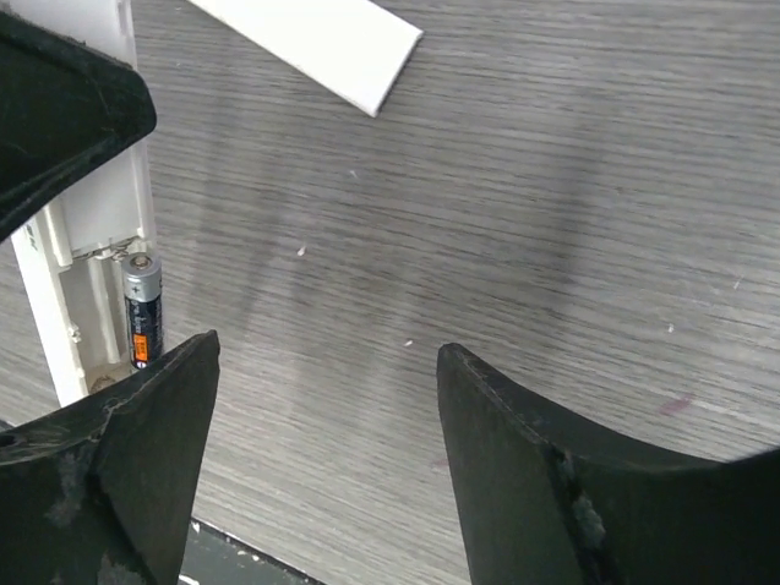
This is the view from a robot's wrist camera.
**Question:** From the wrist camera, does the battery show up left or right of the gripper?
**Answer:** It's left for the battery.

